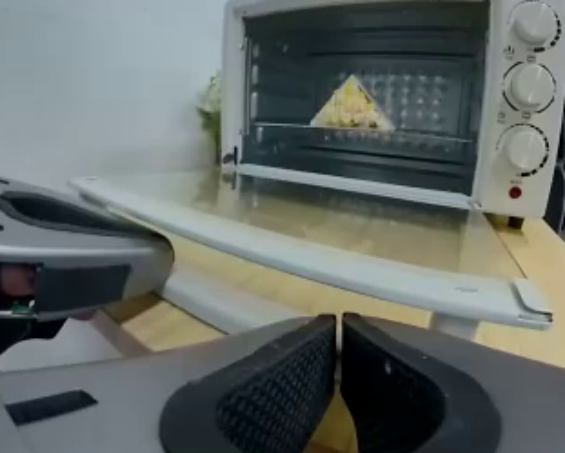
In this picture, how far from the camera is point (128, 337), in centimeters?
Approximately 14.7 centimeters.

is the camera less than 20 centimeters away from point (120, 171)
Nope.

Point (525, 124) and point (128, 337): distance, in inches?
Approximately 13.9 inches.

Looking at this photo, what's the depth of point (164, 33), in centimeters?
Approximately 41.5 centimeters.

